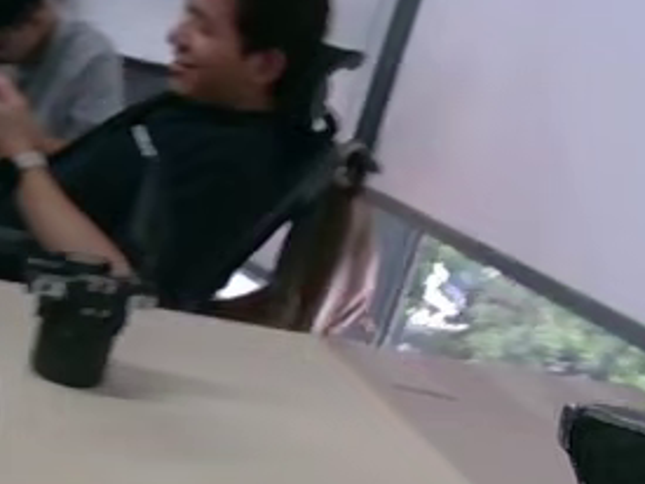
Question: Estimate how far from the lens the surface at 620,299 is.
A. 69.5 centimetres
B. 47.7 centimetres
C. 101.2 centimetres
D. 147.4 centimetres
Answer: C

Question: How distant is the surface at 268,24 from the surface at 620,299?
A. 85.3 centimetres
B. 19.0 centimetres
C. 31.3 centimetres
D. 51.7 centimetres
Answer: D

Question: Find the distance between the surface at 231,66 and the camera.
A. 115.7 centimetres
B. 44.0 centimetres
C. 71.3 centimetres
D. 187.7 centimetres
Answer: A

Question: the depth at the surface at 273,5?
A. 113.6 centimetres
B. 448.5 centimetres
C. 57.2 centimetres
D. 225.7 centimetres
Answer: A

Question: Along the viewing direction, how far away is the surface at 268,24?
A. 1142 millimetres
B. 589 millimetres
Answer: A

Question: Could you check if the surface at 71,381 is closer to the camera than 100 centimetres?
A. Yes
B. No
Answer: A

